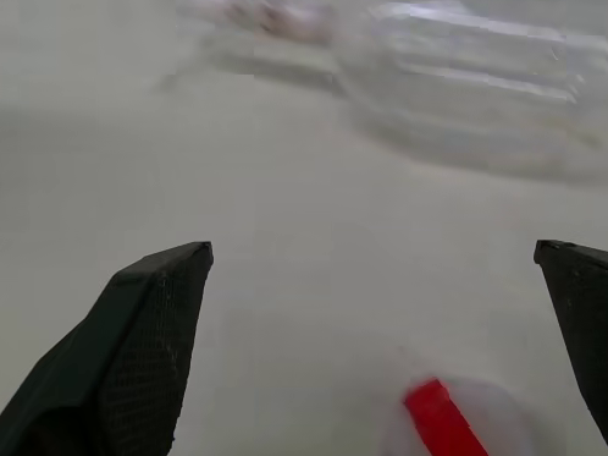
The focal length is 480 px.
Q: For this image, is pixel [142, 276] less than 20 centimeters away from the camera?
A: Yes
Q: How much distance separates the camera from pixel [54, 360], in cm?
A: 6 centimeters
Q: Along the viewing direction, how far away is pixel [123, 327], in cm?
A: 7 centimeters
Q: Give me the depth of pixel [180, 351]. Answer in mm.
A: 84 millimeters
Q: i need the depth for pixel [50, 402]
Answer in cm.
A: 6 centimeters
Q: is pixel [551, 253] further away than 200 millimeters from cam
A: No
